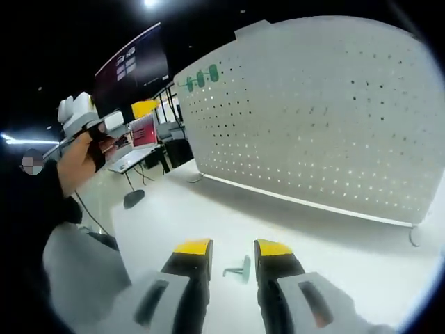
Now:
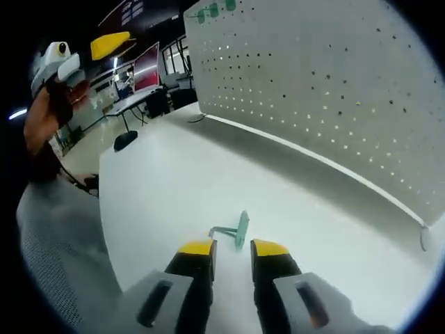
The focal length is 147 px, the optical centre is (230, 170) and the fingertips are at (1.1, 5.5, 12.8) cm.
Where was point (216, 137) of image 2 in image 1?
[216, 196]
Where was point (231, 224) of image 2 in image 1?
[238, 265]
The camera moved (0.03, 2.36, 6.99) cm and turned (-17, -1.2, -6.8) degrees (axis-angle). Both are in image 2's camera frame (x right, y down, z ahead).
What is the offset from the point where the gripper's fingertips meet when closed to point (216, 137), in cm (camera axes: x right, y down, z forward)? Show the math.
Same point in image 1: (216, 196)
Lens distortion: too large to triangulate
Estimated depth ≈ 33.7 cm
Right of the camera ≈ -3.3 cm
Down from the camera ≈ -7.8 cm
Offset = (right, down, depth) − fingertips = (-3.3, -7.8, 33.7) − (1.1, 5.5, 12.8) = (-4.4, -13.3, 20.9) cm
If I closed now, would that point be between the fingertips? no
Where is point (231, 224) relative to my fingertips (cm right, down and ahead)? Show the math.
Same point in image 1: (238, 265)
Lens distortion: too large to triangulate
Estimated depth ≈ 17.3 cm
Right of the camera ≈ 0.1 cm
Down from the camera ≈ 6.6 cm
Offset = (right, down, depth) − fingertips = (0.1, 6.6, 17.3) − (1.1, 5.5, 12.8) = (-1.0, 1.1, 4.5) cm
If I closed now, would that point be between the fingertips? no
